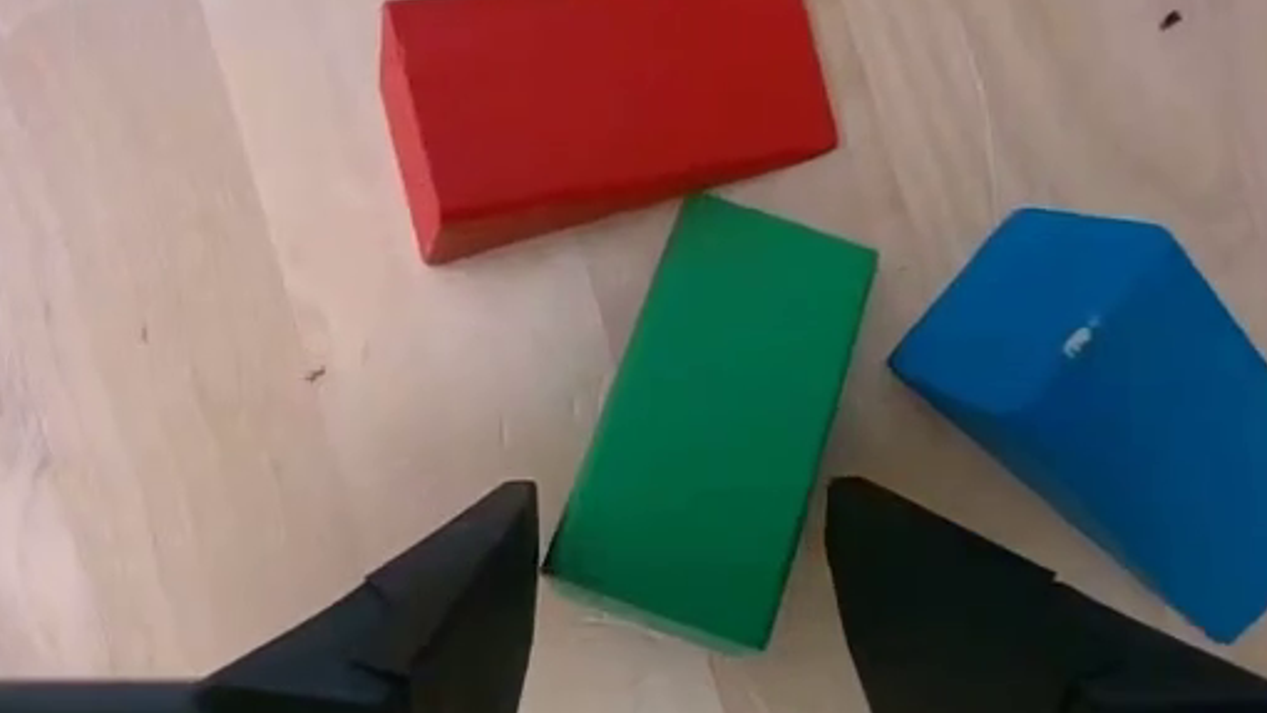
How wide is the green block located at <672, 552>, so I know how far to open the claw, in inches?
1.1
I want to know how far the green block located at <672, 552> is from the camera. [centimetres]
10.4
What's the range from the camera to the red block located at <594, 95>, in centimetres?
10.6
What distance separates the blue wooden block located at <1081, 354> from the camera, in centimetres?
9.4
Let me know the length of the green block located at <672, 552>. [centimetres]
5.9
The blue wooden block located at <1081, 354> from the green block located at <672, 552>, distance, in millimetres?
55
